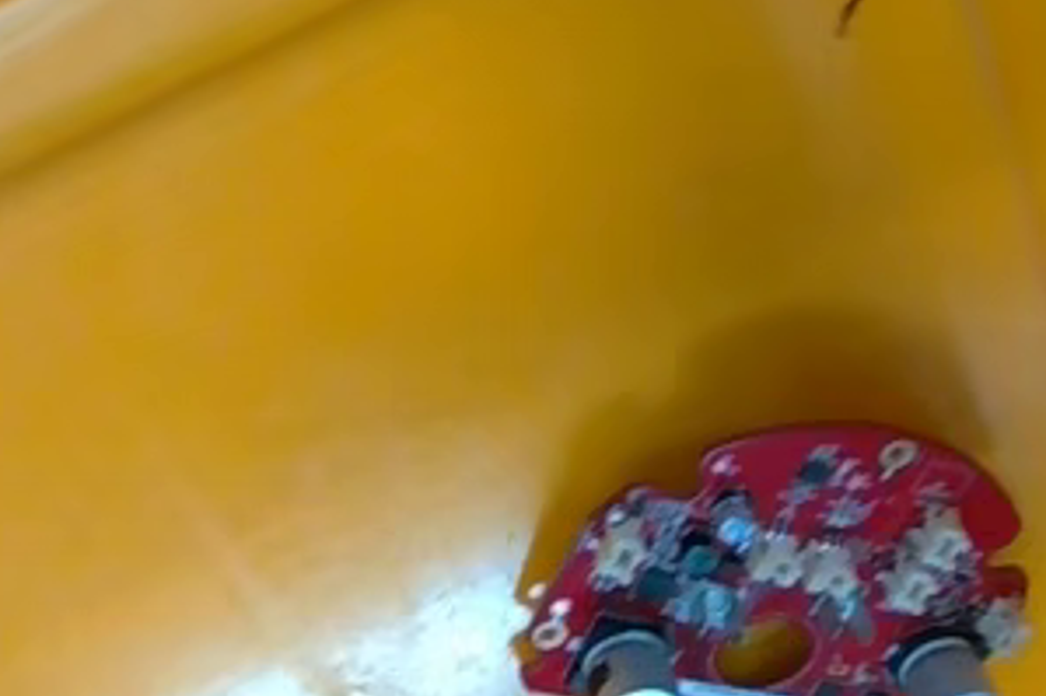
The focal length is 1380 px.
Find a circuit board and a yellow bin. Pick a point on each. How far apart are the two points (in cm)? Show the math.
Circuit board: at (778, 582), depth ≈ 23.8 cm
Yellow bin: at (180, 410), depth ≈ 21.9 cm
Gap across the image ≈ 10.2 cm
Depth gap = 23.8 - 21.9 = 1.9 cm
Distance = sqrt(gap across the image^2 + depth gap^2) = sqrt(10.2^2 + 1.9^2) = 10.4 cm
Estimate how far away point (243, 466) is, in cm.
22.6
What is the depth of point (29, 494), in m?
0.22
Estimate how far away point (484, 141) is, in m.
0.21
